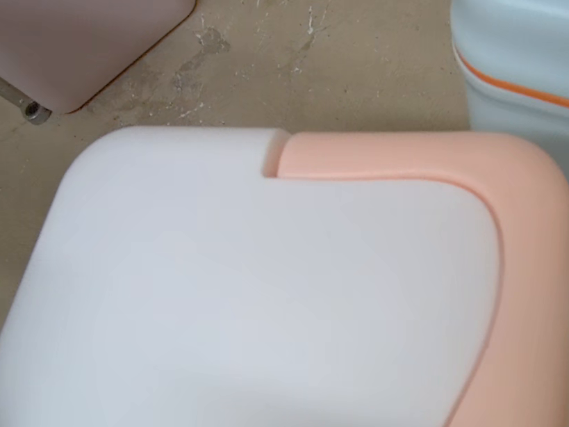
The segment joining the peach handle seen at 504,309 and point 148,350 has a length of 8.9 centimetres.
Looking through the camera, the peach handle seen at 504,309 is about 9.1 centimetres away.
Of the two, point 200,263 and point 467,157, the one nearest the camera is point 467,157.
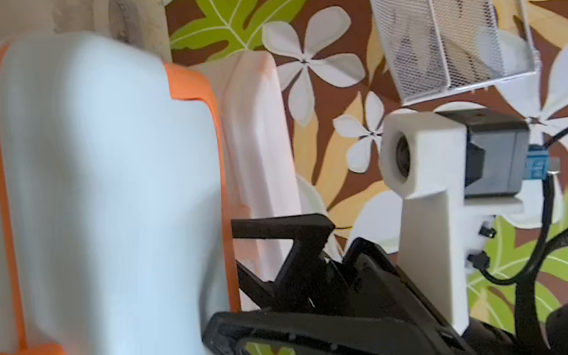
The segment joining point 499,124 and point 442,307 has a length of 7.8 centimetres.
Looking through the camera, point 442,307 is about 24.6 centimetres away.
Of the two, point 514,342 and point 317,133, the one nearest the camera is point 514,342.
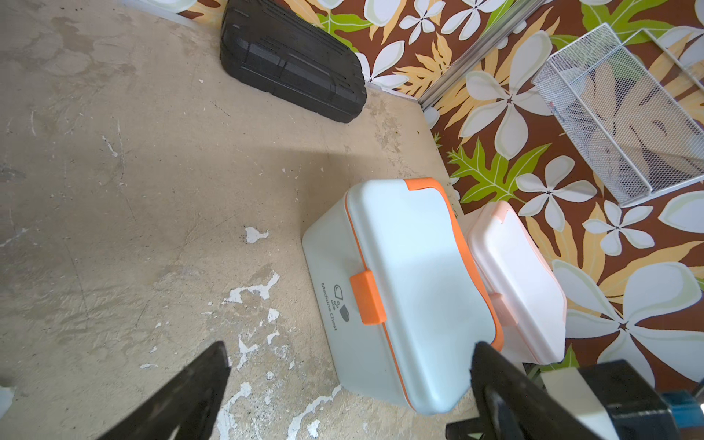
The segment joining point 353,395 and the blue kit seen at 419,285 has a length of 18.8 centimetres.
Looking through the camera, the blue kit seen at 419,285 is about 23.9 centimetres away.
